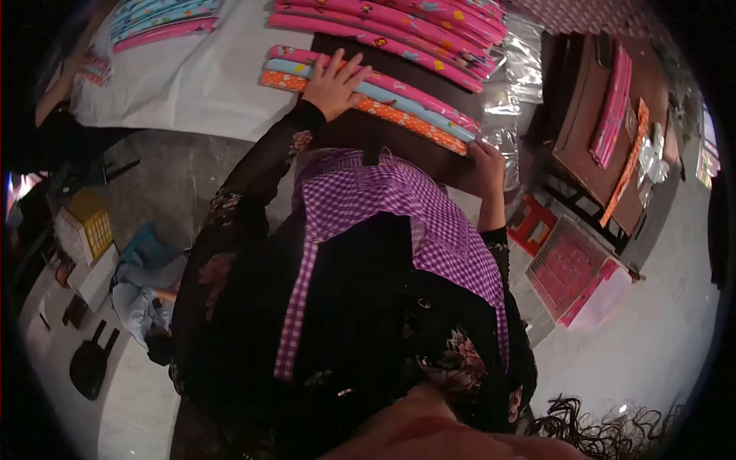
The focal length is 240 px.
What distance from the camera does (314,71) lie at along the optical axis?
36.3 cm

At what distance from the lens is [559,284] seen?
2.978 ft

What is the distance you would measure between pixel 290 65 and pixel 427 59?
0.890 feet

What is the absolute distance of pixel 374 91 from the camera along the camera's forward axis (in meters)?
0.40

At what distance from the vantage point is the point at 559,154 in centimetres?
41.9

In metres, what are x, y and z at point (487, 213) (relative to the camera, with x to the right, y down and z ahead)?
(0.247, -0.036, 0.439)

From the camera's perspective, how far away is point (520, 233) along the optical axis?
1482 mm

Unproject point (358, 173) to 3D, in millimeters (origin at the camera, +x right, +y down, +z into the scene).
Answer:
(-9, -54, 219)

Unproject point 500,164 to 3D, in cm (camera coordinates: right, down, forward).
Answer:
(28.1, -14.0, 42.8)

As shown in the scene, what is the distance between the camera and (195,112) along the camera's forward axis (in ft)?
1.26

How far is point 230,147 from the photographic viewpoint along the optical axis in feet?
3.73

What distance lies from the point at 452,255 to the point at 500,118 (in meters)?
0.44

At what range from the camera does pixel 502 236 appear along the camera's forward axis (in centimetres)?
42.2

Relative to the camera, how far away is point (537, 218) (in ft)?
4.81

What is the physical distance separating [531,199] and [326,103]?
5.336 ft
